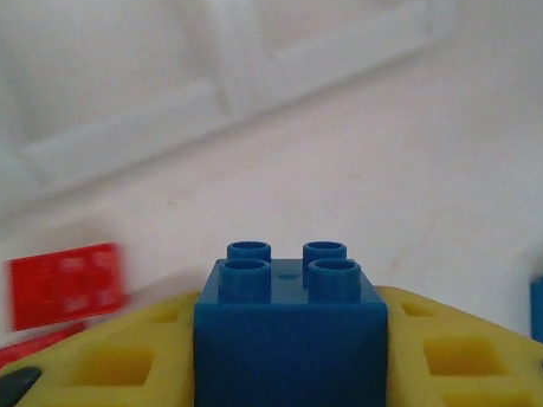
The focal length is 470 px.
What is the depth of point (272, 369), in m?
0.074
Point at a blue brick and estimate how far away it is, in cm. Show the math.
Pixel: (290, 355)
Endpoints: (194, 334), (386, 334)
Size in the image = 386 - 194 = 192 px
Physical size ≈ 3.0 cm
Depth = focal length × physical size / size in the image = 470 × 3.0 / 192 = 7.3 cm
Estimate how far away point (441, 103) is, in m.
0.283
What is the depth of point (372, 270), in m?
0.255
